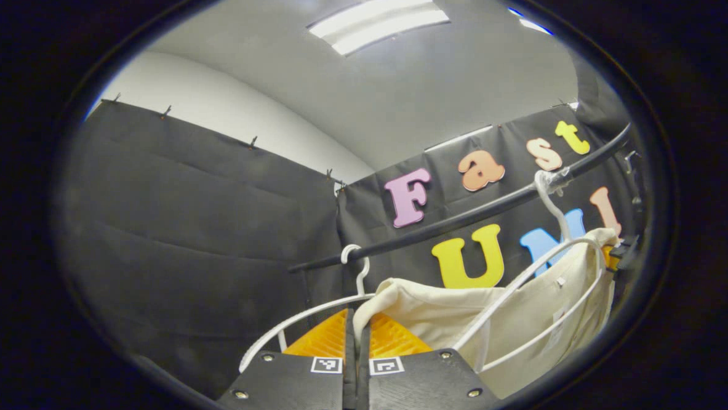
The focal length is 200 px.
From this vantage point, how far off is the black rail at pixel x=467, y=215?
about 213 mm
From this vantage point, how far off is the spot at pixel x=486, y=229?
about 749 mm
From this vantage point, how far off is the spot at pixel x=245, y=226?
about 747 mm
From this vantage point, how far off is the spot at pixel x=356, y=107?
about 2285 mm
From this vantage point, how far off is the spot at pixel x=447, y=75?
about 1732 mm
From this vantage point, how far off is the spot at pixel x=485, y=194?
about 844 mm
